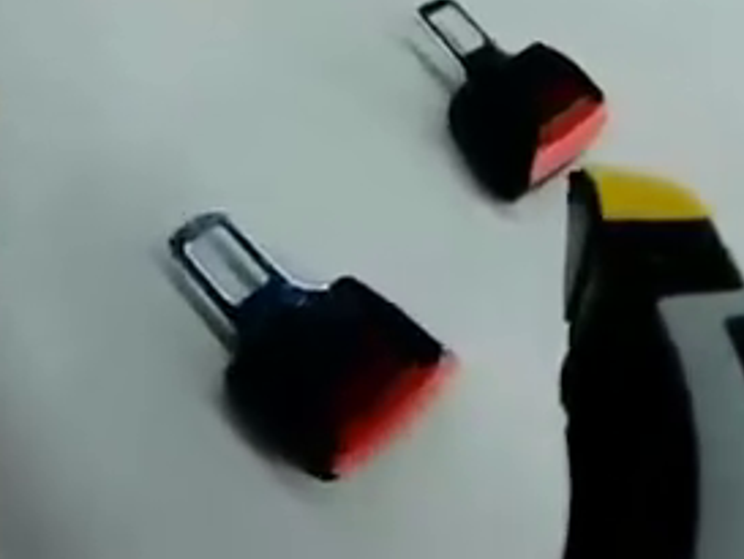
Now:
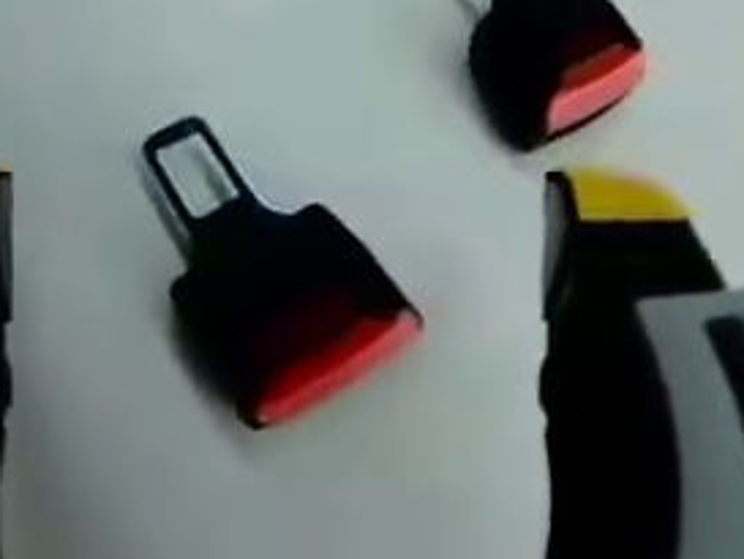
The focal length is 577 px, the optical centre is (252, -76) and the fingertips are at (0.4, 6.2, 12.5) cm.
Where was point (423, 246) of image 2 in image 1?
[437, 300]
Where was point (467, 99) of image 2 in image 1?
[452, 161]
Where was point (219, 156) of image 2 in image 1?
[243, 245]
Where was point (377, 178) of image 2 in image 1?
[387, 243]
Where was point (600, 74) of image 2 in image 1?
[573, 126]
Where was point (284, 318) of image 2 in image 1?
[341, 382]
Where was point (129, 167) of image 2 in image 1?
[153, 264]
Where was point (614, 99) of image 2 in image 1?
[585, 147]
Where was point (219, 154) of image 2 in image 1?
[243, 243]
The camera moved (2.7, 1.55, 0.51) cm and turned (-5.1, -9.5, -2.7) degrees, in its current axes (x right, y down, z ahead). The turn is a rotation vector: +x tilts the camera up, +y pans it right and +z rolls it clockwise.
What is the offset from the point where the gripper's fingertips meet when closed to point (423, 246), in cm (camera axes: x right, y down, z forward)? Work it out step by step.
In image 1: (437, 300)
Lens distortion: too large to triangulate
Depth ≈ 14.0 cm
Right of the camera ≈ 4.9 cm
Down from the camera ≈ 9.2 cm
Offset = (right, down, depth) − fingertips = (4.9, 9.2, 14.0) − (0.4, 6.2, 12.5) = (4.5, 3.0, 1.5) cm
Between the fingers? no
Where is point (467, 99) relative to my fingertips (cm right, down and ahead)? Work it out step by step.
In image 1: (452, 161)
Lens distortion: significant, but it mostly cancels in the depth
Without the rotation = (452, 161) rotated by (5.1, 9.5, 2.7) degrees = (547, 129)
Parallax in x = 547 − 467 = 80 px
Pixels from centre = 547 − 252 = 295 px
Depth = (focal length × move right − pixels from centre × move ahead) / parallax = (577 × 2.7 − 295 × 0.51) / 80 = (1557.9 − 150.45) / 80 = 1407.45 / 80 = 17.6 cm
Right of the camera ≈ 7.1 cm
Down from the camera ≈ 5.8 cm
Offset = (right, down, depth) − fingertips = (7.1, 5.8, 17.6) − (0.4, 6.2, 12.5) = (6.7, -0.4, 5.1) cm
Between the fingers? no
